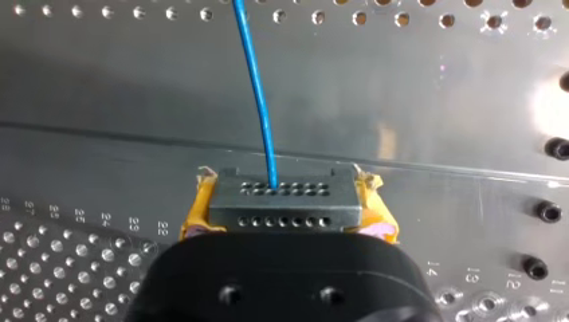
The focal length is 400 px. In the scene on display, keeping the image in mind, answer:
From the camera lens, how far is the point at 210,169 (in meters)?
0.233

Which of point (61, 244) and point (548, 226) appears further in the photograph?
point (61, 244)

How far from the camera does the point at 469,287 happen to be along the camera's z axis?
0.213 meters

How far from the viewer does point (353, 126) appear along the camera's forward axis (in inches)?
8.26

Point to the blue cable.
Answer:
(259, 86)

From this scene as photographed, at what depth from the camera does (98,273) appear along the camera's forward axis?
270 millimetres

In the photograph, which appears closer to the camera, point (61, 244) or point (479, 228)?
point (479, 228)

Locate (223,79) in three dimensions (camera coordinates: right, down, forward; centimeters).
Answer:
(-3.4, -5.1, 22.2)

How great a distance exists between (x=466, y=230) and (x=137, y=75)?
19.9cm

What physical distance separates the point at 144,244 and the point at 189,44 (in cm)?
12.6

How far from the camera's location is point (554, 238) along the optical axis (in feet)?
0.645

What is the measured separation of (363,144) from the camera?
21.0cm

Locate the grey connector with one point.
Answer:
(282, 201)

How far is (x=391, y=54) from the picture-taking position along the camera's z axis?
0.650ft

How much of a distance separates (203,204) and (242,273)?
0.045 meters

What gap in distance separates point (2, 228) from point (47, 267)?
0.142ft

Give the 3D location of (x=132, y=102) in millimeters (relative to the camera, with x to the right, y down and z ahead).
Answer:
(-90, -41, 238)

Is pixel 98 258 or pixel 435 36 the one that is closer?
pixel 435 36

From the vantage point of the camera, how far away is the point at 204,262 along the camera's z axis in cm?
8.0
